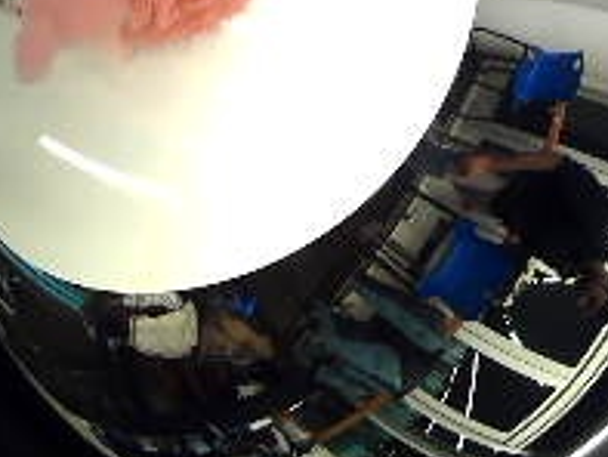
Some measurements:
Work out how far the surface at (282, 297) is from the camera's viewpoint.
1.98 m
How far into the scene is the surface at (439, 282), counting from the camera?
1.23 m
What's the range from the camera to the surface at (162, 57)?
0.15 m
What's the extra depth of the surface at (498, 100) beyond the surface at (557, 125)?
0.76 m
Looking at this photo, what's the depth of the surface at (350, 239)?
2.00 m
